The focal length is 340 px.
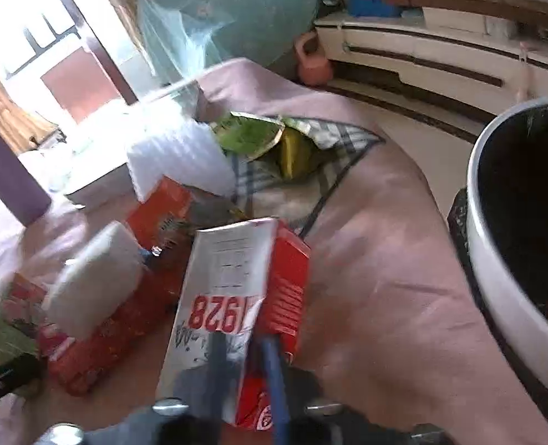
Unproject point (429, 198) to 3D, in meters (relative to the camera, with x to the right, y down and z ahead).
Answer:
(0.089, -0.015, 0.182)

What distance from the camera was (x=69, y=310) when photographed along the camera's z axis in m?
0.144

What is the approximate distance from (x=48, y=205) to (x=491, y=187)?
1.655 ft

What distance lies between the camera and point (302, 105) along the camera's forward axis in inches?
12.09

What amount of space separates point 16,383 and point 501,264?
0.273m

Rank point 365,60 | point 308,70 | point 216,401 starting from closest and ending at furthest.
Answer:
point 216,401, point 365,60, point 308,70

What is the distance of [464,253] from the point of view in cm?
14.0

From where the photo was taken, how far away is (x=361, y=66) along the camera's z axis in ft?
4.374

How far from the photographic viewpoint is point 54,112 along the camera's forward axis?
9.643 ft

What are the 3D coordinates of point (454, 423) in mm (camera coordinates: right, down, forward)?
(65, 67, 92)

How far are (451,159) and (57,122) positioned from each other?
11.883 feet

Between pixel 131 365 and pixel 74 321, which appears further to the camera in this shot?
pixel 131 365

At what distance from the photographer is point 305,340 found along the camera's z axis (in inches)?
5.69

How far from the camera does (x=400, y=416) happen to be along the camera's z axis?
0.340ft

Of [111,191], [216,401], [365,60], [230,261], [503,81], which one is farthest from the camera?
[365,60]

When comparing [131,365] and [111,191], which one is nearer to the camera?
[131,365]

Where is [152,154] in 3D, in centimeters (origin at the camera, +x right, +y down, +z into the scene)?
(-8.1, -4.7, 21.7)

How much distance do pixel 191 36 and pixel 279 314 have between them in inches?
64.06

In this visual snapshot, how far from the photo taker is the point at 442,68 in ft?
3.060

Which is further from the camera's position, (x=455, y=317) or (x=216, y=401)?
(x=455, y=317)

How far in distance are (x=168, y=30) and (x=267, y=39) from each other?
2.109 feet

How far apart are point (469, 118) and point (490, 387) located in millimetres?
1134

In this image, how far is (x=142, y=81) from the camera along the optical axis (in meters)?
2.184
